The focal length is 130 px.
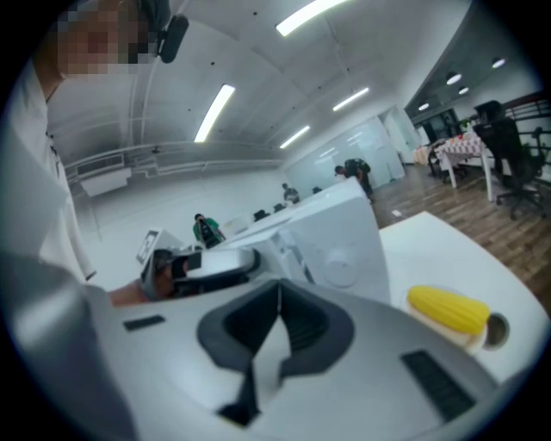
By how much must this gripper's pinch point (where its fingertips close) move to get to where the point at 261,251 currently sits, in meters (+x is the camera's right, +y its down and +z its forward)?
(-0.014, -0.010, 0.044)

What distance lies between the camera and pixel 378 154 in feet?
11.83

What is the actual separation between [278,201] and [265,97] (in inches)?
136.79

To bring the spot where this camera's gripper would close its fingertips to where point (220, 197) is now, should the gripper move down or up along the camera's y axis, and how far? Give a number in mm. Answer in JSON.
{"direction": "up", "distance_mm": 571}

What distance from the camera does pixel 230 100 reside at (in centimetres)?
233.3

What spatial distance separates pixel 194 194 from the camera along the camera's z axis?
291.5 cm

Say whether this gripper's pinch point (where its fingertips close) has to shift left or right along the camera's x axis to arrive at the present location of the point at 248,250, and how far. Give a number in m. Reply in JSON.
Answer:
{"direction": "left", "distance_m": 0.027}

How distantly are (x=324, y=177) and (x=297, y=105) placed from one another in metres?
2.80

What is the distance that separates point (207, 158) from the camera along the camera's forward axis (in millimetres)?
3101

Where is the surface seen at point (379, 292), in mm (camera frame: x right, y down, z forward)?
(123, 94, 122)

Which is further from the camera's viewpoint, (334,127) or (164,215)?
(334,127)

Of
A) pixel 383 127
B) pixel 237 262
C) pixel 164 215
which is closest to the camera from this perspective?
pixel 237 262

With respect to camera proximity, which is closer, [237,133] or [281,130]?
[237,133]

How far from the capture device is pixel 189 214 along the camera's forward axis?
2.72 m

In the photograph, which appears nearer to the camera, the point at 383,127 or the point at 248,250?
the point at 248,250

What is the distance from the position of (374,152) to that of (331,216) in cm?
529.4

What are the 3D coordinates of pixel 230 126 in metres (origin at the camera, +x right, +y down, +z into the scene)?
(-1.428, -2.639, 3.215)

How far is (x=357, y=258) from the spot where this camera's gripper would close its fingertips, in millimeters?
94

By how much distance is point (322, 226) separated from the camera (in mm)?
139

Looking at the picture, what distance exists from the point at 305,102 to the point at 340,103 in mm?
1222

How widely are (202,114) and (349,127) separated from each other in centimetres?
463.6

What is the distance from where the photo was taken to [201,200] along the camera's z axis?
3.00 meters

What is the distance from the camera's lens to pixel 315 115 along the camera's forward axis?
4.21m

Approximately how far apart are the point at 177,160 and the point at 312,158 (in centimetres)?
458.0

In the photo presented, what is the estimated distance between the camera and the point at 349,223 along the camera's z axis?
0.401ft

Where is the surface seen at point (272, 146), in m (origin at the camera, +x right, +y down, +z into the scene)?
(-0.238, -2.521, 4.369)

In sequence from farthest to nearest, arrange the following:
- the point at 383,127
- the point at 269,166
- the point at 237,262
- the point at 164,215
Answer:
the point at 269,166 > the point at 383,127 > the point at 164,215 > the point at 237,262
